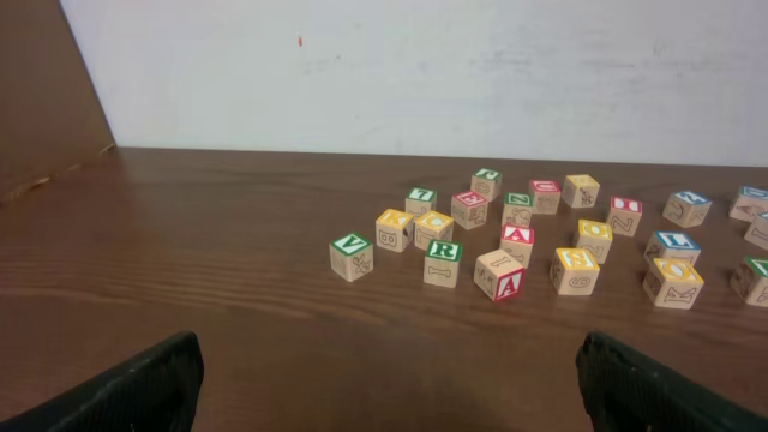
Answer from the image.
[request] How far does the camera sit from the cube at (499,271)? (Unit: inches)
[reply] It's 12.9 in away.
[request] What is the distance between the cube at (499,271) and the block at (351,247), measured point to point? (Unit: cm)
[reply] About 13.3 cm apart.
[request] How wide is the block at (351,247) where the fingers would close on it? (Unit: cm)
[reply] Looks like 4.3 cm.
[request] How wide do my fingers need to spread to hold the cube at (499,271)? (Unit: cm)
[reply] It's about 4.6 cm across.
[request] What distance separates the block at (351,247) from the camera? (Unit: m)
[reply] It's roughly 0.361 m from the lens.
